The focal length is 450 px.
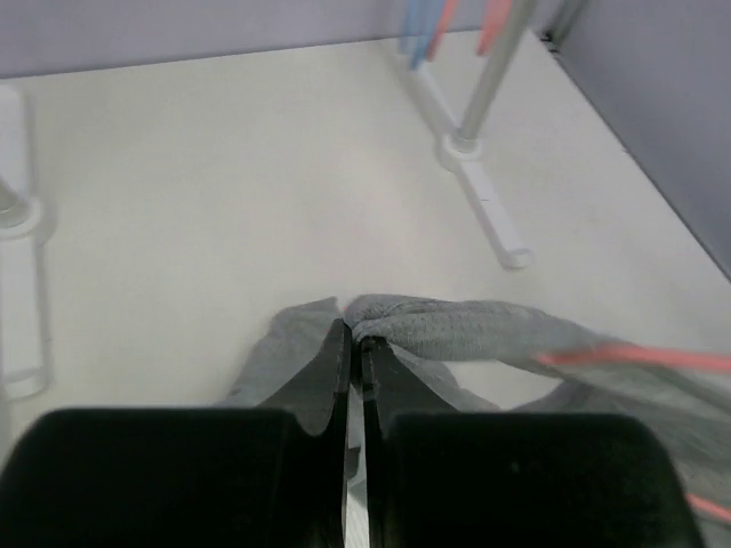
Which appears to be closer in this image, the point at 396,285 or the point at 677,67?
the point at 396,285

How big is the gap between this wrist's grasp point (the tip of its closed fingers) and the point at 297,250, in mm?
365

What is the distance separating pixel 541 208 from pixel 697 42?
34.3 centimetres

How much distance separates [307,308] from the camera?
468 mm

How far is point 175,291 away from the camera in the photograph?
0.46 meters

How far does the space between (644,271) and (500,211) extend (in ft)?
0.69

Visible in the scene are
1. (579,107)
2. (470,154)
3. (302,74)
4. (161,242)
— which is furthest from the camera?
(579,107)

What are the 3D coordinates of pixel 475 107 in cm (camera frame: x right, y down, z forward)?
(13.0, -20.3, 52.9)

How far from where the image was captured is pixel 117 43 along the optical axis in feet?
1.84

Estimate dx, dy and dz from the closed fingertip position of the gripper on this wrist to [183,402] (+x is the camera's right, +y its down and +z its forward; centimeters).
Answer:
(-16.7, 9.5, 25.8)

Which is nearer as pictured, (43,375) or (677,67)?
(43,375)

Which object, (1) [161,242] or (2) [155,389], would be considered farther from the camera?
(1) [161,242]

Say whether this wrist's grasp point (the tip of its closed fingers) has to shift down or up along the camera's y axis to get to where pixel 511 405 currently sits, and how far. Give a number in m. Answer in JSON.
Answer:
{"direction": "down", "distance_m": 0.113}

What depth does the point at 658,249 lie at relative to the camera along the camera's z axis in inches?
23.57

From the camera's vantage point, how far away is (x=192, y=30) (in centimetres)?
58.1

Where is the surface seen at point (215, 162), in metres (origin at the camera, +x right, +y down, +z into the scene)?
(-0.185, -0.141, 0.540)

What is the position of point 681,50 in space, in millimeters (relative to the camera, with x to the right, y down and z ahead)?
(466, -337, 653)

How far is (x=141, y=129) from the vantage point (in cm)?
54.5

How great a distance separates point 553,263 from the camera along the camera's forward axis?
55.6 cm

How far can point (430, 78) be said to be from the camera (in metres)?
0.65

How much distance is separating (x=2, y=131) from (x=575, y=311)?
68.3cm

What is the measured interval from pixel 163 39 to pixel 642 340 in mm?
712

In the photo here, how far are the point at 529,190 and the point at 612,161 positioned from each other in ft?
0.56

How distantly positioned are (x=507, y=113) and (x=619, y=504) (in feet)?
2.38

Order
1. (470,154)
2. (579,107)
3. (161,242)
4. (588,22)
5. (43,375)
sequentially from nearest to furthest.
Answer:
(43,375) < (161,242) < (470,154) < (579,107) < (588,22)

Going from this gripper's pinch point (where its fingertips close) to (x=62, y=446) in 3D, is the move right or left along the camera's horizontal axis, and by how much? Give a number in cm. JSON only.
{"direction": "left", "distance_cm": 2.1}

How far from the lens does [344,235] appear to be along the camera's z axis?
1.712ft
